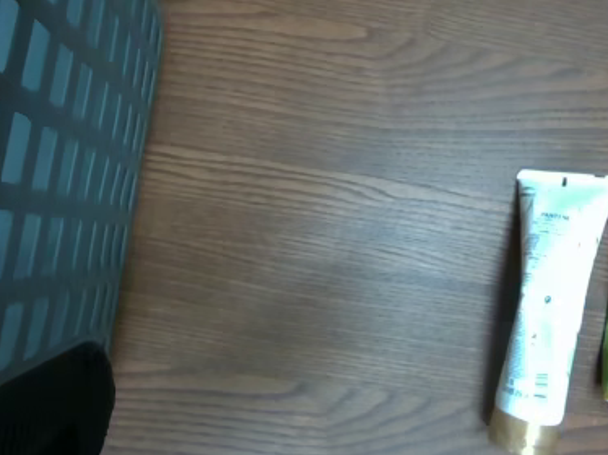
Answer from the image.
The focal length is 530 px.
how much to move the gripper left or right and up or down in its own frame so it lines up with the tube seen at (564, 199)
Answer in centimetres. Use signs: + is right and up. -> 13.9, -11.2
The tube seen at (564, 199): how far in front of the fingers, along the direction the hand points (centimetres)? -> 28.5
